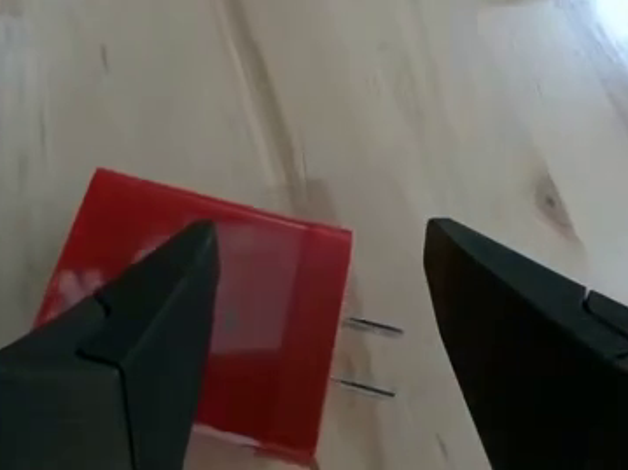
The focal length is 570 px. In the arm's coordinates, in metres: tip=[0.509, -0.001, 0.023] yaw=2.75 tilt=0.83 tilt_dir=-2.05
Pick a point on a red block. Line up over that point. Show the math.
Red block: at (268, 325)
Where the gripper would land: (329, 261)
Offset right in the picture ≈ -0.012 m
Offset up in the picture ≈ -0.013 m
Picture right, in the arm's axes = (cos(yaw), sin(yaw)) = (cos(2.75), sin(2.75)) = (-0.924, 0.382)
Picture up, in the arm's axes = (-sin(yaw), cos(yaw)) = (-0.382, -0.924)
Move = offset right × picture right + offset up × picture up = -0.012 × (-0.924, 0.382) + (-0.013) × (-0.382, -0.924) = (0.016, 0.007) m
Goal = tip + move = (0.509, -0.001) + (0.016, 0.007) = (0.525, 0.006) m
Distance to move = √(0.016² + 0.007²) = 0.017 m
Lined up before moving (within 0.02 m)? 0.017 < 0.02, so yes
